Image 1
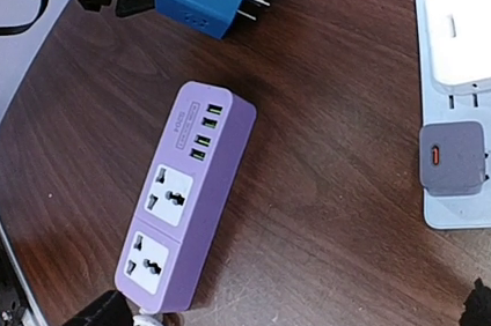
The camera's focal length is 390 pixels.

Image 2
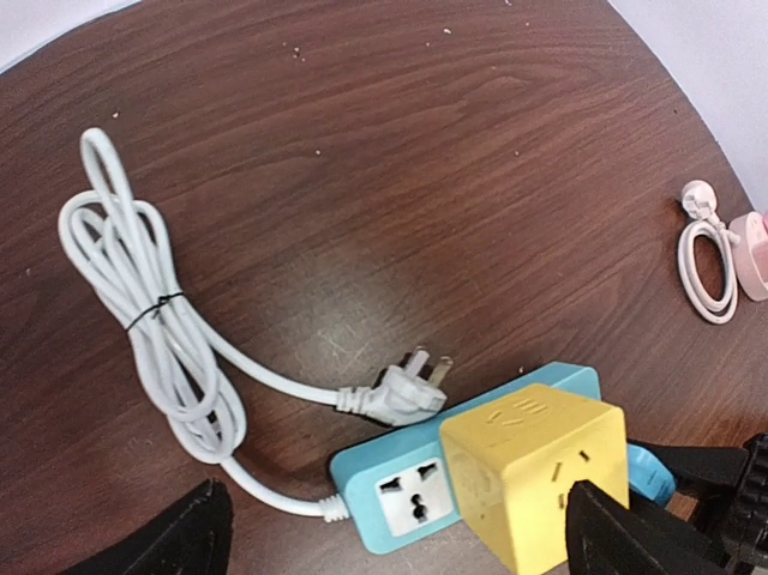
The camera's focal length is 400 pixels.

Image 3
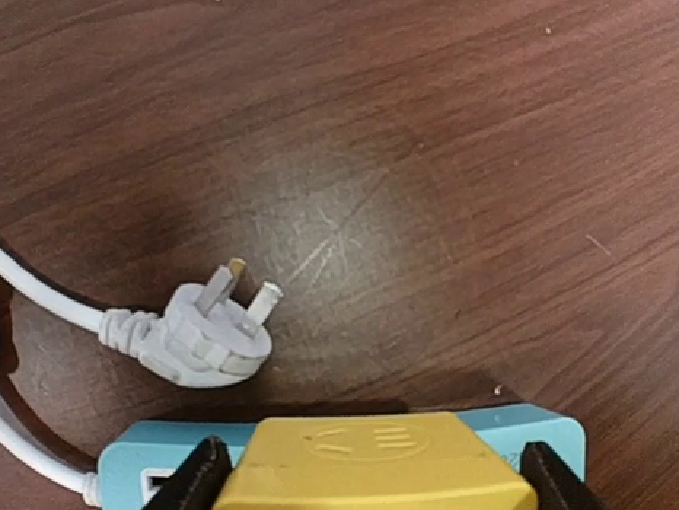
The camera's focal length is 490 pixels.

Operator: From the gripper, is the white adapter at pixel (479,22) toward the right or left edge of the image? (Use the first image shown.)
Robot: Right.
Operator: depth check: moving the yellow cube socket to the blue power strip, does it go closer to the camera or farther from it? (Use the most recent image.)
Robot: Farther.
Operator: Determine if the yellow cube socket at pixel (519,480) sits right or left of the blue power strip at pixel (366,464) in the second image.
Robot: Right.
